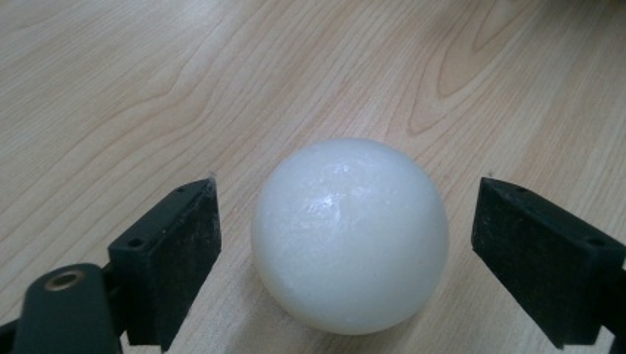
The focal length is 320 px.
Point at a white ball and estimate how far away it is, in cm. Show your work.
Position in the image: (350, 221)
Endpoints: (253, 236), (448, 236)
Apparent span = 448 - 253 = 195 px
Physical span ≈ 6.1 cm
Distance from the camera = focal length · physical span / apparent span = 320 · 6.1 / 195 = 10.0 cm
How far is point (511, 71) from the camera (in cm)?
16.7
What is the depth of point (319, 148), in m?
0.113
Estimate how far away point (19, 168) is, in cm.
15.1
